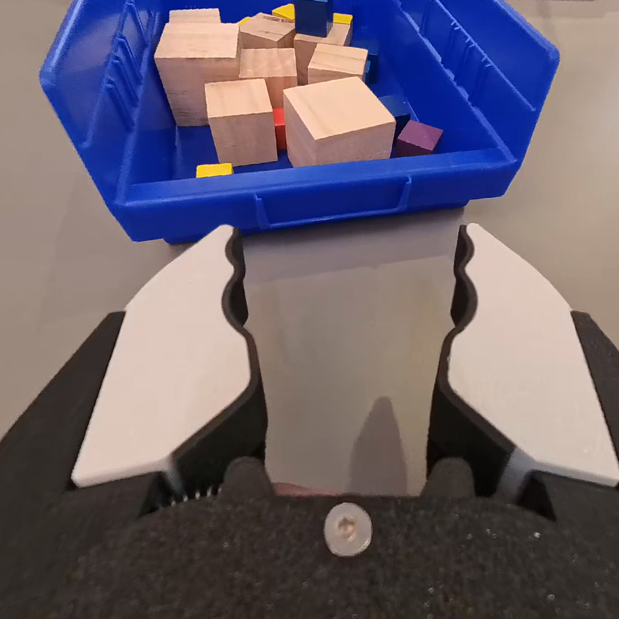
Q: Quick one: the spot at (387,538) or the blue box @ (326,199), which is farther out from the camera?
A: The blue box @ (326,199) is further.
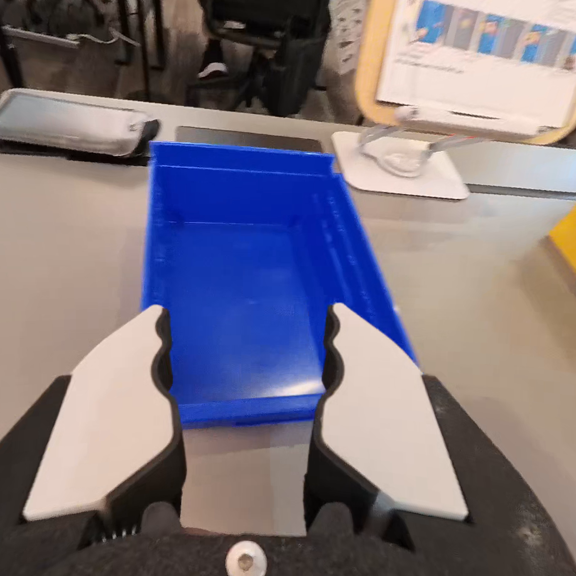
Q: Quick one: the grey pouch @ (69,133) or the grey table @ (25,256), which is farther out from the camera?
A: The grey pouch is further.
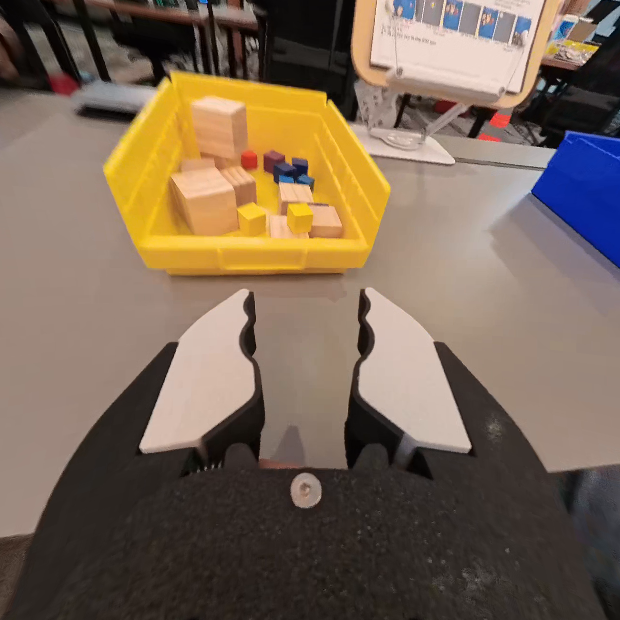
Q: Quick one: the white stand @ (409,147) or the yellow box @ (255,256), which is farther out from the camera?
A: The white stand is further.
